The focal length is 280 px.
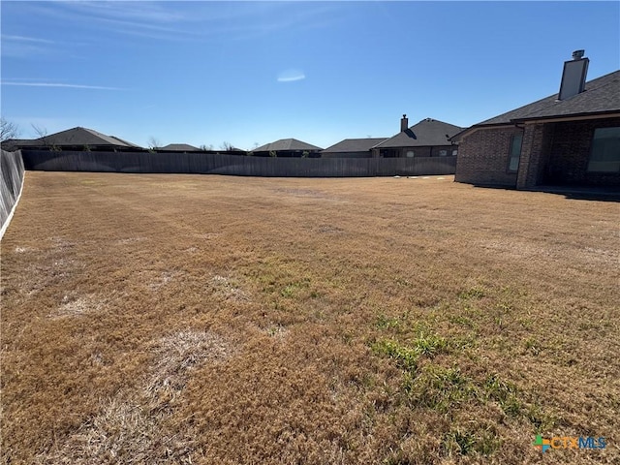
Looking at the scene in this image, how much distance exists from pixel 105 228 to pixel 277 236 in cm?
388

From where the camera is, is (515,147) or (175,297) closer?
(175,297)

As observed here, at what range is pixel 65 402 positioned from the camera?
176 centimetres

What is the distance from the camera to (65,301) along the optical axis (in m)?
3.04

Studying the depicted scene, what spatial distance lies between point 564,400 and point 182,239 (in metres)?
5.38

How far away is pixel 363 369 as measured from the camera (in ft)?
6.68

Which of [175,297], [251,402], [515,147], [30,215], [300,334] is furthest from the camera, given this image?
[515,147]

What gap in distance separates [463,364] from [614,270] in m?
3.36

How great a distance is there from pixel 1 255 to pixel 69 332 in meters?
3.33

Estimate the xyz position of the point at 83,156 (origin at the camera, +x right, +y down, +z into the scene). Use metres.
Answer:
(-19.46, -6.54, 24.00)

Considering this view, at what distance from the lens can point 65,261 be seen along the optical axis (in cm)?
419

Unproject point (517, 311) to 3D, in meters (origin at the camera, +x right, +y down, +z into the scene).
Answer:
(2.04, 0.78, 2.75)

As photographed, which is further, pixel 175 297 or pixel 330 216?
pixel 330 216

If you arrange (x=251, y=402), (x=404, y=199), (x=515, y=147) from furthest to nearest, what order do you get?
1. (x=515, y=147)
2. (x=404, y=199)
3. (x=251, y=402)

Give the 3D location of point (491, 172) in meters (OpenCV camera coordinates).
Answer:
(9.22, -3.02, 14.16)

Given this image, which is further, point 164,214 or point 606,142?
point 606,142

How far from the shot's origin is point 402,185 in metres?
15.9

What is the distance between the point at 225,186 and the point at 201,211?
27.0ft

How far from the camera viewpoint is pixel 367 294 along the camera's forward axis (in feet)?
10.3

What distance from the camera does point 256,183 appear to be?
18094 millimetres

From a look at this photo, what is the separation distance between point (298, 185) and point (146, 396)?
1583cm

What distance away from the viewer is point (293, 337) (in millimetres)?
2412

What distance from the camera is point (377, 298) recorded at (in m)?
3.04
